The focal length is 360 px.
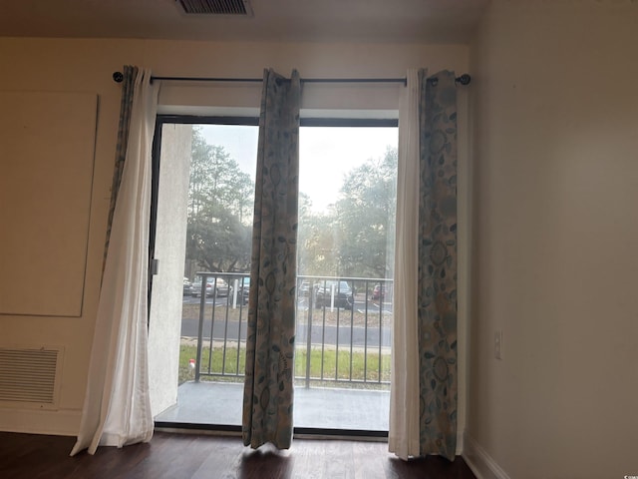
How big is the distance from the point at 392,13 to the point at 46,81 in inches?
90.8

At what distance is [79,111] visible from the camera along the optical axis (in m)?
2.38

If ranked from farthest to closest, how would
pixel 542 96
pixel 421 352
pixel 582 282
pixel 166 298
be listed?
pixel 166 298 > pixel 421 352 > pixel 542 96 > pixel 582 282

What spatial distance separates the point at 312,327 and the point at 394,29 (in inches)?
76.3

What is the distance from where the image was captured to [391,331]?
7.12 ft

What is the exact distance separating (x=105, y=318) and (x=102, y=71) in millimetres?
1631

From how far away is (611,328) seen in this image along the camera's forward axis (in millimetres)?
1024

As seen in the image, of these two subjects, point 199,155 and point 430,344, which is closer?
point 430,344

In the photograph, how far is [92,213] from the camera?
234cm

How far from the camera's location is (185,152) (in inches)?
101

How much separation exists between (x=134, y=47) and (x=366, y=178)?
1.78m

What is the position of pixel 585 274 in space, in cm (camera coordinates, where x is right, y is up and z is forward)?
(84, -11, 114)

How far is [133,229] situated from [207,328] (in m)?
0.84

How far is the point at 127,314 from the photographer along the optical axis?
2.13 metres

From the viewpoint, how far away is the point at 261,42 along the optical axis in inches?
93.3

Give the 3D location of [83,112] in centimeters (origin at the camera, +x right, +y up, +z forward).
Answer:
(-155, 84, 238)

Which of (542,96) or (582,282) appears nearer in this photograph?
(582,282)

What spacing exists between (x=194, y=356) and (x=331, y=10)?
2.37 m

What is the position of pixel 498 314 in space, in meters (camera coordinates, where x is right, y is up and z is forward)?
(0.88, -0.37, 1.77)

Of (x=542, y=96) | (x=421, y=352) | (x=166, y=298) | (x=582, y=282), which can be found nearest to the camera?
(x=582, y=282)

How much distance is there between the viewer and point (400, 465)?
196cm

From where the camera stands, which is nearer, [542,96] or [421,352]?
[542,96]

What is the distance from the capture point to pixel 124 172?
221 cm
